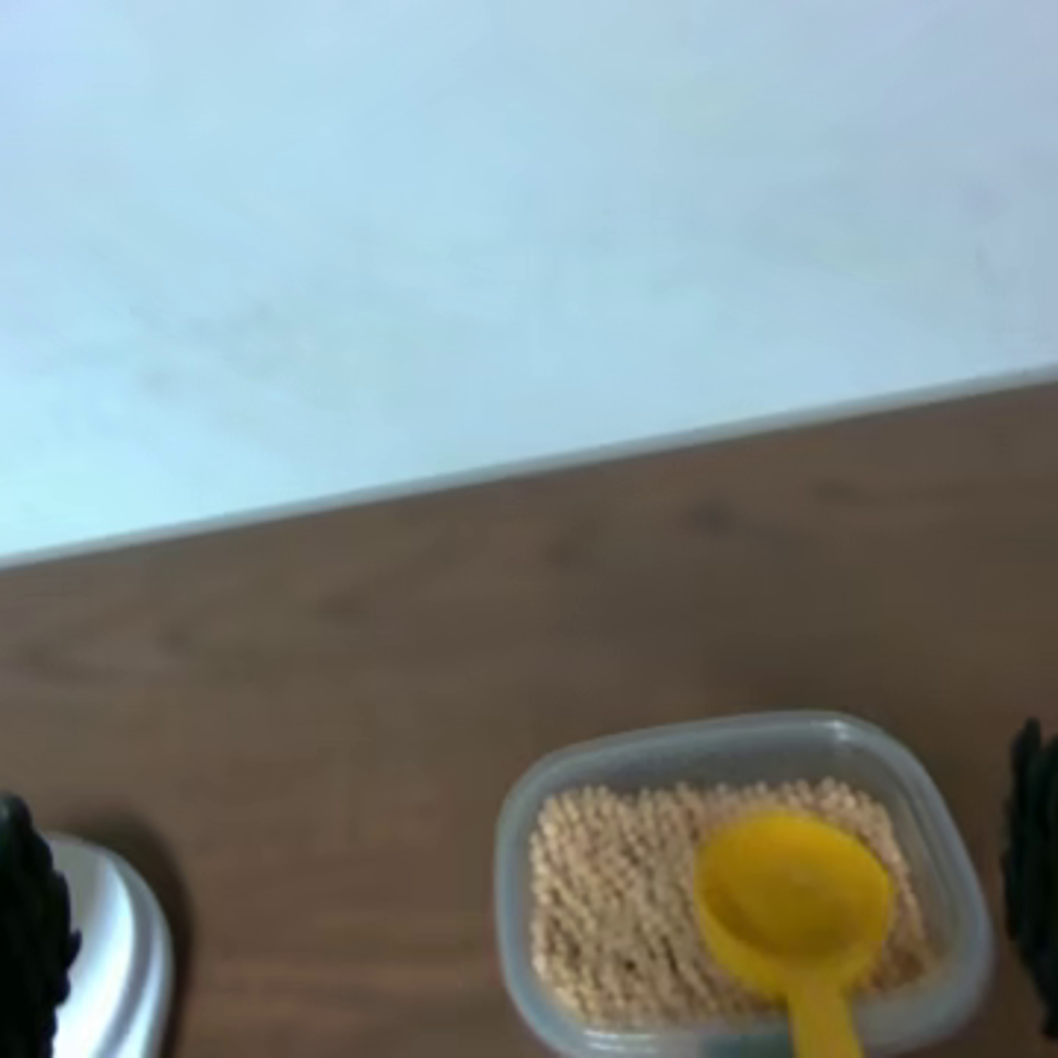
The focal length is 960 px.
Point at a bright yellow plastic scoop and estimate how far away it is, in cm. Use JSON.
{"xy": [789, 880], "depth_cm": 33.1}
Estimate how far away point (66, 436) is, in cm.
61.7
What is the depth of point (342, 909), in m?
0.424
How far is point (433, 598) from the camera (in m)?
0.570
